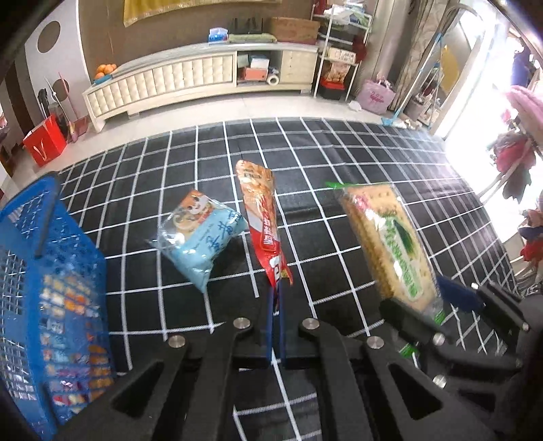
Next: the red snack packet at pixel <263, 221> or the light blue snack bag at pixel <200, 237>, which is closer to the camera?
The red snack packet
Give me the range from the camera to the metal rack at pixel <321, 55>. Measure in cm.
105 centimeters
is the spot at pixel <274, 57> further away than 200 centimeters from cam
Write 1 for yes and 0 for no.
0
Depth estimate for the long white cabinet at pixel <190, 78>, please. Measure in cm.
101 centimeters
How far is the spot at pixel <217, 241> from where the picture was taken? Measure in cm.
18 centimeters
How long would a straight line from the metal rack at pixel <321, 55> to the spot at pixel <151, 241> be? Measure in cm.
154 centimeters
